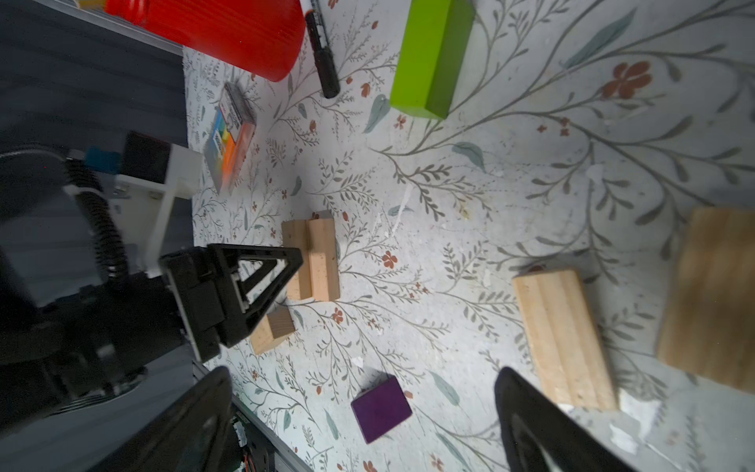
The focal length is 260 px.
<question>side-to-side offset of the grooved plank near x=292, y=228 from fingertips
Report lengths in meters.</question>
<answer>left by 0.069</answer>
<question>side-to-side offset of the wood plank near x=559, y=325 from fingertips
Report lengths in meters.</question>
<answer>right by 0.097</answer>
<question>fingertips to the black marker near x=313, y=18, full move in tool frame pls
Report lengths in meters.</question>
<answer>left by 0.045, up by 0.143 and forward by 0.250</answer>
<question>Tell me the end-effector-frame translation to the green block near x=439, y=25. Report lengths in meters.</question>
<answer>right by 0.045, up by 0.118 and forward by 0.122</answer>
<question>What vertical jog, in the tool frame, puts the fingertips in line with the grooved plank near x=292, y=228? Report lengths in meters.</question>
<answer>down by 0.030</answer>
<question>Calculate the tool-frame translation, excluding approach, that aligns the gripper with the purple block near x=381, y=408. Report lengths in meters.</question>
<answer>right by 0.016 and down by 0.125</answer>
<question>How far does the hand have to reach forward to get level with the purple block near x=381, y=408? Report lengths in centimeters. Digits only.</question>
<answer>6.6</answer>
